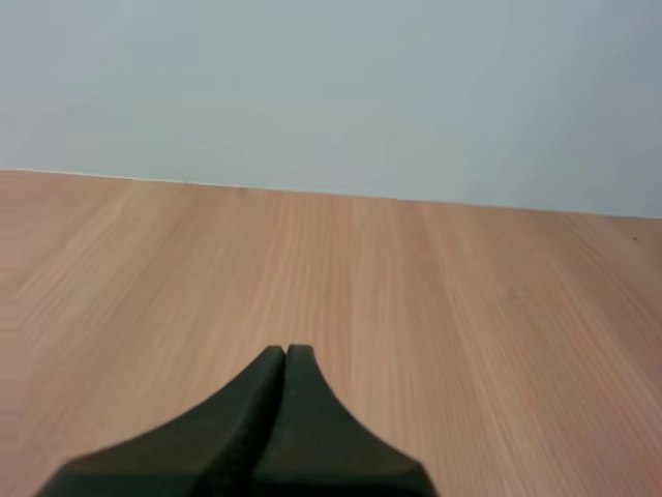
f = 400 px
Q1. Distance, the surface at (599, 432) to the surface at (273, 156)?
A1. About 0.392 m

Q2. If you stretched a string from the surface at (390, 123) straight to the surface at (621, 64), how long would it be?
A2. About 0.236 m

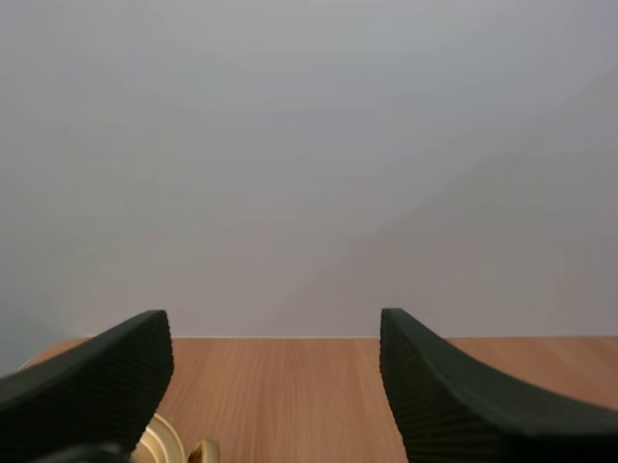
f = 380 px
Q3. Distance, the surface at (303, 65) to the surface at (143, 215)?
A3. About 0.269 m

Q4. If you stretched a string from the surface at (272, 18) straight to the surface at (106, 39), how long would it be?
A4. About 0.184 m

